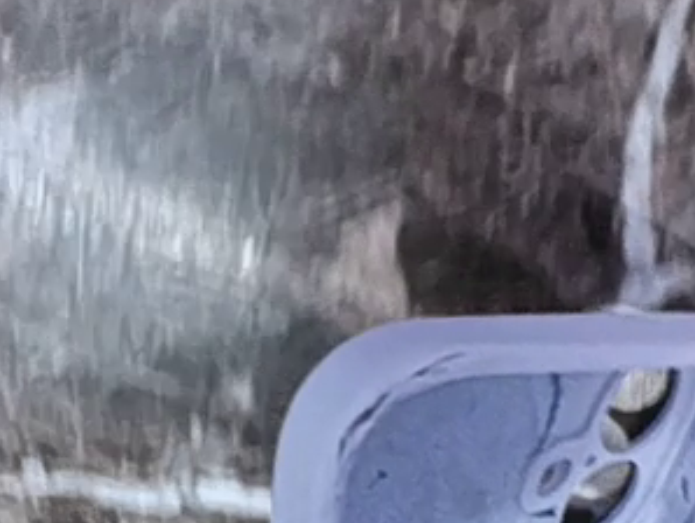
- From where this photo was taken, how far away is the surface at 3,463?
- Estimated at 13.5 cm.
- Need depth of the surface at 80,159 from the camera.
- The depth is 11.3 cm.
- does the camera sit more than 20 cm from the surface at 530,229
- nope
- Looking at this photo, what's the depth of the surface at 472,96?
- 10.4 cm from the camera.
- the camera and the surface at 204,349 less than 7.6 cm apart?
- nope
